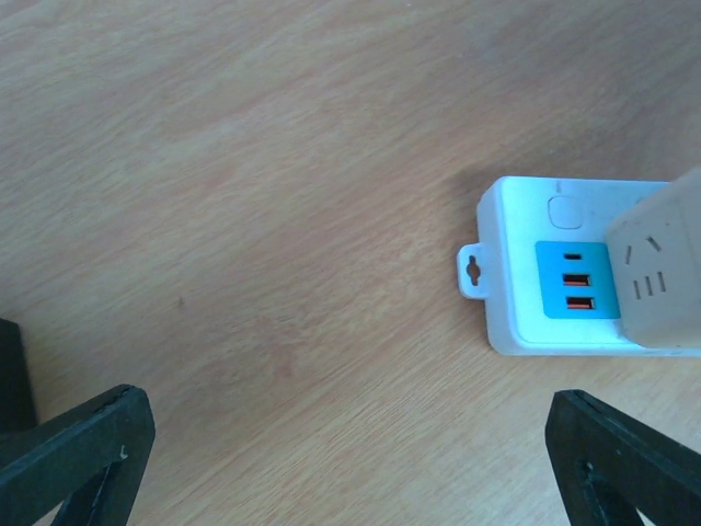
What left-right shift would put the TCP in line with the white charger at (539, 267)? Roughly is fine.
It's 3 inches to the right.
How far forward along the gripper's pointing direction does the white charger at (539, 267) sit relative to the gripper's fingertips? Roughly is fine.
About 4 inches along the axis.
